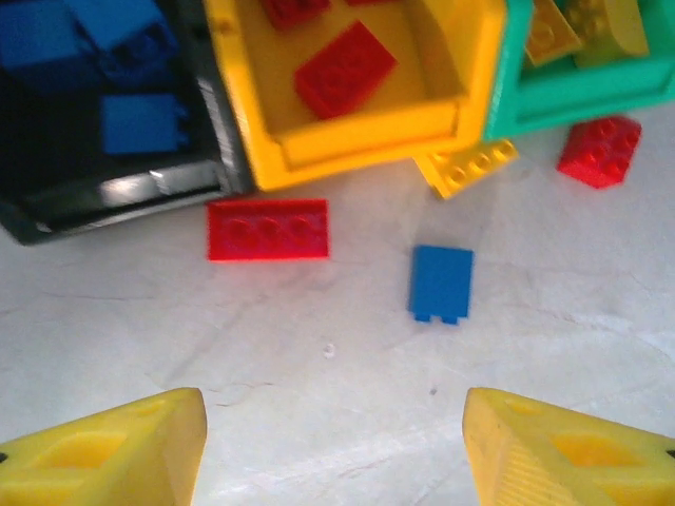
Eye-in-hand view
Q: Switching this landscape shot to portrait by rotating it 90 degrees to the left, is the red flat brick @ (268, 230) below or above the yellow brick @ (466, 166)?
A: below
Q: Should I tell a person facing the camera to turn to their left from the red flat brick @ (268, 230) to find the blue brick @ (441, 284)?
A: yes
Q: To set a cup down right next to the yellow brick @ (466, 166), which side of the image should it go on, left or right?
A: right
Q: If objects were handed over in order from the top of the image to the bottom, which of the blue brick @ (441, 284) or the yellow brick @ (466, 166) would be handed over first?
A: the yellow brick
